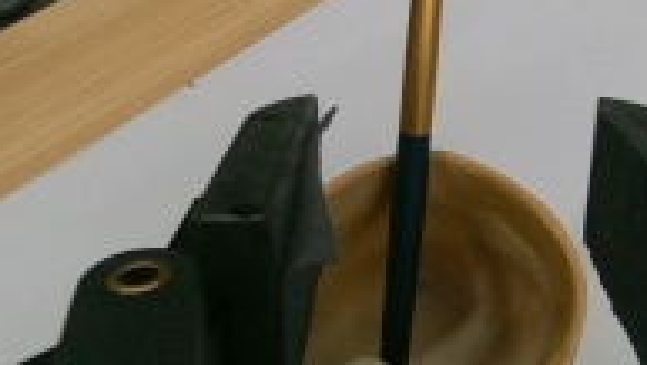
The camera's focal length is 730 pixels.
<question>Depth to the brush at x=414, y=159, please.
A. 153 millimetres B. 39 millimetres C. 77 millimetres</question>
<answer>A.</answer>
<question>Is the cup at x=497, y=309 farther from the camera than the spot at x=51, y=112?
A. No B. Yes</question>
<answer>A.</answer>
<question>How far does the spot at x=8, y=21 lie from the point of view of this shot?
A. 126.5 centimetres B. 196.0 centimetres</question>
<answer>A.</answer>
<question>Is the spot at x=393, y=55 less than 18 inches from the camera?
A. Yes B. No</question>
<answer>A.</answer>
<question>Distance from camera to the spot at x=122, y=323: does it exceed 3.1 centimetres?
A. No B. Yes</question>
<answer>B.</answer>
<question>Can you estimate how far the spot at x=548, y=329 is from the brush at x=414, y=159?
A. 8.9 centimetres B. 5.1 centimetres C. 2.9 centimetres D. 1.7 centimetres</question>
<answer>B.</answer>
